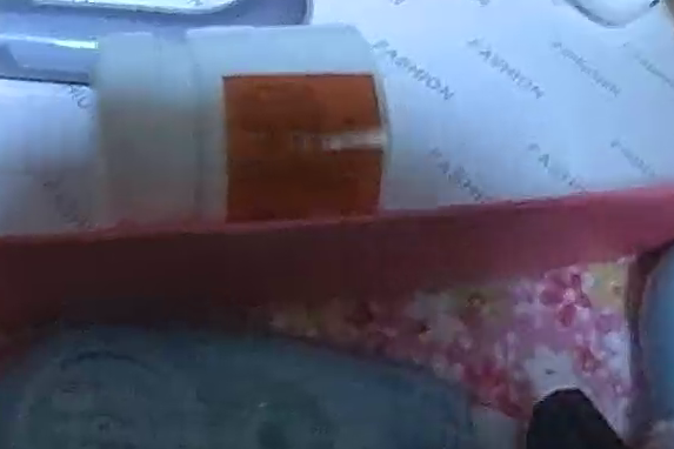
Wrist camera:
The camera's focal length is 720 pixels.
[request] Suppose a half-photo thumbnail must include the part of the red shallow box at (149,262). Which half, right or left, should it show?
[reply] left
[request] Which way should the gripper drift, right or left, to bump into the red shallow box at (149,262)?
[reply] left
